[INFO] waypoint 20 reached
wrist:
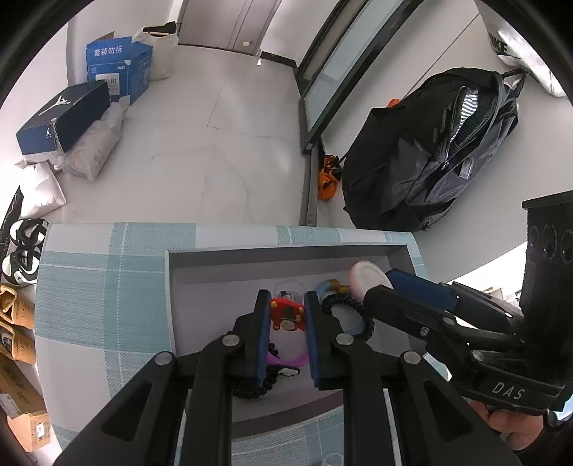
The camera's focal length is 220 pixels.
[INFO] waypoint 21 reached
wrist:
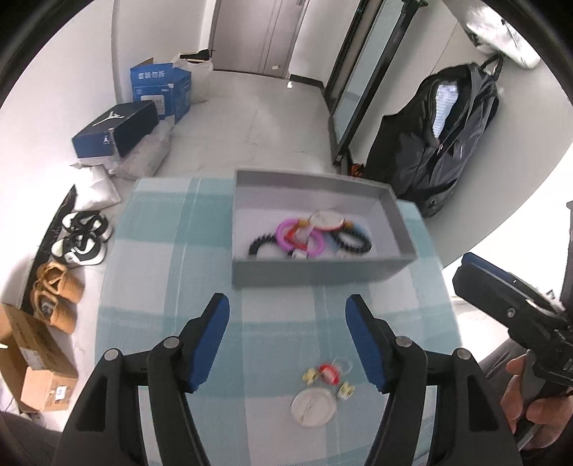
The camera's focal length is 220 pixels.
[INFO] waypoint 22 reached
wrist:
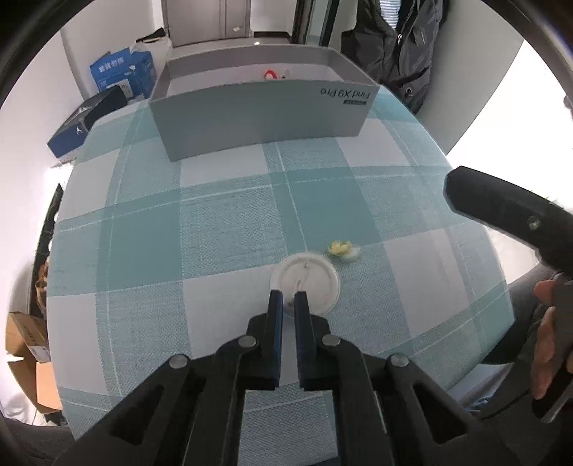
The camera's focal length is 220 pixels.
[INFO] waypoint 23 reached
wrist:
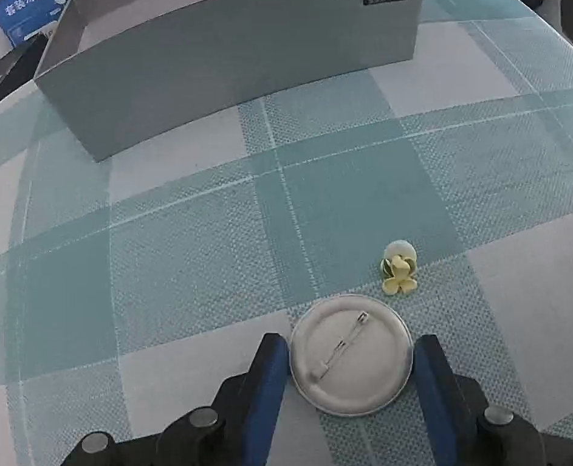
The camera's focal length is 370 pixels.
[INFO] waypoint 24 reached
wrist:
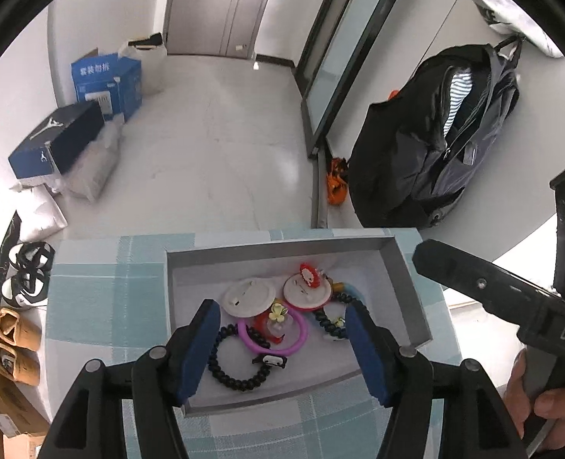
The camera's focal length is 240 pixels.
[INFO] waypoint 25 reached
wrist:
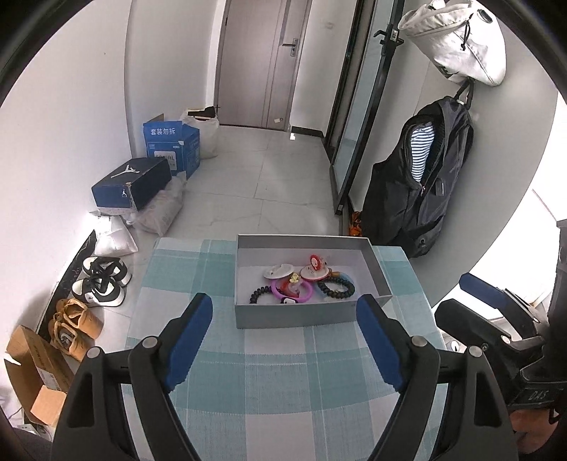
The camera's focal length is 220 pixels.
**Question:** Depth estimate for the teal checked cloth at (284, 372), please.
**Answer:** 212 mm from the camera.

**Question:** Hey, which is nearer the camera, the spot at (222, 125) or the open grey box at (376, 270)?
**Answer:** The closer one is the open grey box at (376, 270).

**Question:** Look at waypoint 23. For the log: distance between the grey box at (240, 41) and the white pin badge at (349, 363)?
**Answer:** 137 mm

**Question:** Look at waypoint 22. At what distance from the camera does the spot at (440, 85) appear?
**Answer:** It's about 286 mm away.

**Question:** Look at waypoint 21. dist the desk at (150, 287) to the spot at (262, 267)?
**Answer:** 114 mm or so.

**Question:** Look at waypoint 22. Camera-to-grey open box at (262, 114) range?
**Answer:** 147 mm or so.

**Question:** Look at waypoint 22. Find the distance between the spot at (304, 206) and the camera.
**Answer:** Roughly 157 mm.

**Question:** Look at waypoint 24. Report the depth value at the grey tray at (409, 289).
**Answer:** Roughly 173 mm from the viewpoint.

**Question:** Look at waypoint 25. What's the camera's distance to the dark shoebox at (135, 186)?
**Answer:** About 701 mm.

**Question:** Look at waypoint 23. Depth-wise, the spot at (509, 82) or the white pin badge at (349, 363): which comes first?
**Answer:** The white pin badge at (349, 363) is nearer.

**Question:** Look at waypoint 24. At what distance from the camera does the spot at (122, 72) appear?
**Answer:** 691 mm or so.

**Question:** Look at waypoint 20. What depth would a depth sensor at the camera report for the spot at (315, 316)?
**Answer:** I'd estimate 93 mm.

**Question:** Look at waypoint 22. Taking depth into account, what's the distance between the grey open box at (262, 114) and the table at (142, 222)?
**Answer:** Looks like 120 mm.

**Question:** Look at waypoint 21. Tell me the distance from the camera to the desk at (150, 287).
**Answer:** About 179 mm from the camera.

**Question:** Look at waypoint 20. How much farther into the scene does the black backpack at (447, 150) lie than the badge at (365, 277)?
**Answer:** 119 mm behind.

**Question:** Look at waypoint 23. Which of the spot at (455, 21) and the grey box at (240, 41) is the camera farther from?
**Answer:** That's the spot at (455, 21).

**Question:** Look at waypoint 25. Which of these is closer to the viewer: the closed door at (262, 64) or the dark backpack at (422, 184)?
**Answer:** The dark backpack is nearer.

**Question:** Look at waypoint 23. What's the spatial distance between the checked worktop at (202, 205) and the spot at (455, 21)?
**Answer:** Looks like 192 mm.

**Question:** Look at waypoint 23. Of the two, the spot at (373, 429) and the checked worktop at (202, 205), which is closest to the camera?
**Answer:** Going with the spot at (373, 429).

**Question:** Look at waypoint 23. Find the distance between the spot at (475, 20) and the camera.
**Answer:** The depth is 195 mm.

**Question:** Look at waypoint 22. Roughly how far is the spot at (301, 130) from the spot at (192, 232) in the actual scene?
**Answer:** Best guess: 123 mm.

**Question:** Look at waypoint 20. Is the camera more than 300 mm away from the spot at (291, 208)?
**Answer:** yes

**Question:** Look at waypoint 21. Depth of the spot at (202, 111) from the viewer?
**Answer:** Estimated at 1117 mm.

